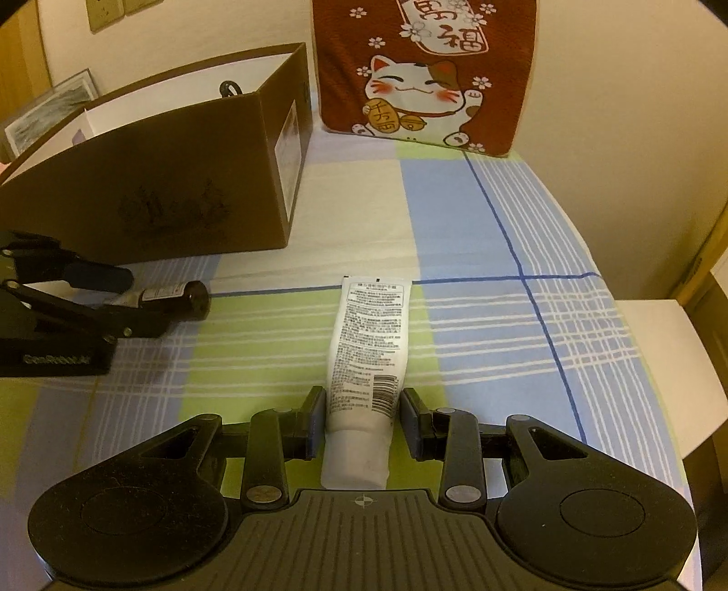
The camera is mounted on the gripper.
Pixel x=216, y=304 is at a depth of 21.3 centimetres.
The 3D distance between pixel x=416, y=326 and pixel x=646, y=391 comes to 16.6 centimetres.
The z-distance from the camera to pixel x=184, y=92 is 31.9 centimetres.
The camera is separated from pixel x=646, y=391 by 16.2 centimetres.
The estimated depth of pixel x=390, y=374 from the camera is 14.9 centimetres.
